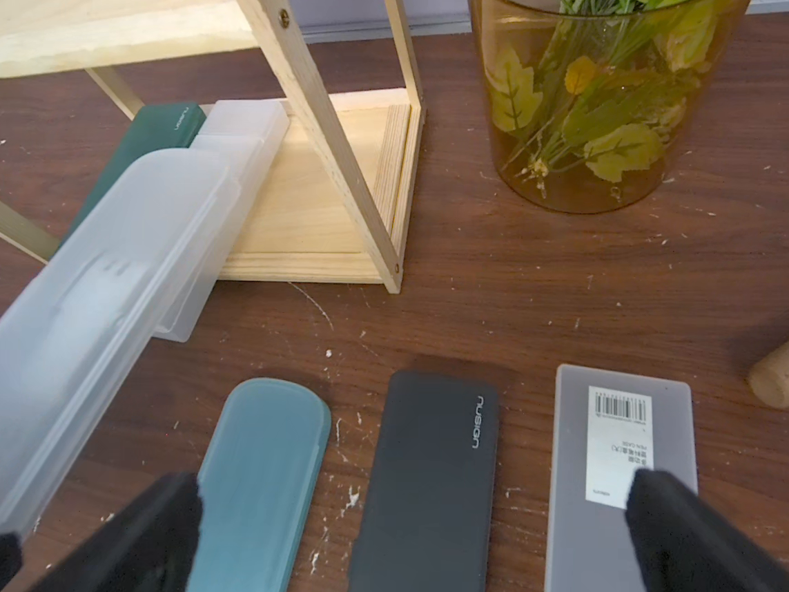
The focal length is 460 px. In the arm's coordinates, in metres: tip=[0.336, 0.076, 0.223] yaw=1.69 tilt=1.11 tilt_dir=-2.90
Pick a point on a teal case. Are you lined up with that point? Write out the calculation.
Teal case: pixel (270, 436)
Going straight down, the gripper lands at: (475, 559)
Gap right in the picture ≈ -0.128 m
Gap up in the picture ≈ 0.064 m
Picture right, in the arm's axes = (cos(yaw), sin(yaw)) = (cos(1.69), sin(1.69)) = (-0.119, 0.993)
Picture up, in the arm's axes = (-sin(yaw), cos(yaw)) = (-0.993, -0.119)
Move = gap right × picture right + gap up × picture up = -0.128 × (-0.119, 0.993) + 0.064 × (-0.993, -0.119) = (-0.048, -0.135) m
Goal = tip + move = (0.336, 0.076) + (-0.048, -0.135) = (0.288, -0.059) m
Length of the move = √((-0.048)² + (-0.135)²) = 0.143 m
Lined up (within 0.02 m)? 0.143 ≥ 0.02, so no
